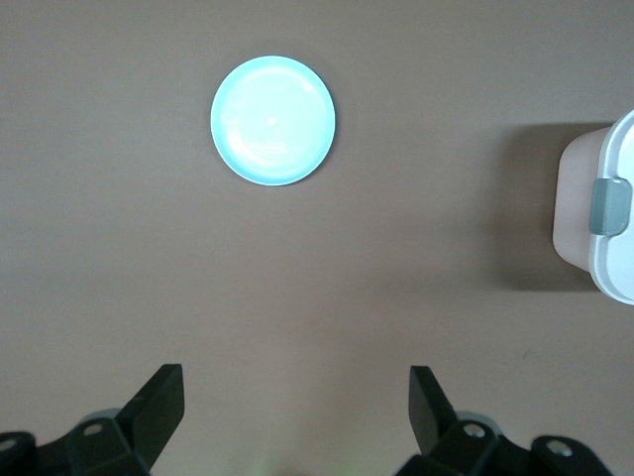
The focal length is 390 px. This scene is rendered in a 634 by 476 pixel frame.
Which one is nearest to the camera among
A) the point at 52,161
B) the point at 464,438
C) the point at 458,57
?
the point at 464,438

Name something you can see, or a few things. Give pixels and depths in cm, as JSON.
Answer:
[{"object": "blue plate", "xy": [274, 119], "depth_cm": 57.5}]

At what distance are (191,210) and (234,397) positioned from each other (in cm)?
32.6

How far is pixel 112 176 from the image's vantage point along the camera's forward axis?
1.985 ft

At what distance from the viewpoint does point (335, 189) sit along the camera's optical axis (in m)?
0.595

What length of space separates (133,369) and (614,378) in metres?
0.808

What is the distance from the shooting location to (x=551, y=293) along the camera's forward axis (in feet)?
1.994

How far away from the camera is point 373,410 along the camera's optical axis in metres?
0.653

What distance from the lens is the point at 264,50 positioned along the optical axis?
0.566 m

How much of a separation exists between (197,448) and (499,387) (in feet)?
1.756

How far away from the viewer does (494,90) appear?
0.562 meters

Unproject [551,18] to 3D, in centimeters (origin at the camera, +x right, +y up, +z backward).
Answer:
(33.0, 31.9, -54.3)

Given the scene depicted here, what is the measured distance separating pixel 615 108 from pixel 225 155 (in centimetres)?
58.1

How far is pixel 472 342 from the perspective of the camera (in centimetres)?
62.6

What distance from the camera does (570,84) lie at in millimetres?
556

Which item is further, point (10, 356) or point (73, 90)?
point (10, 356)

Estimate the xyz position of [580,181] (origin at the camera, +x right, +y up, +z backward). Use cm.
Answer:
(34.2, 7.9, -50.1)

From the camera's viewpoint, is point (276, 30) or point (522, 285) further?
point (522, 285)
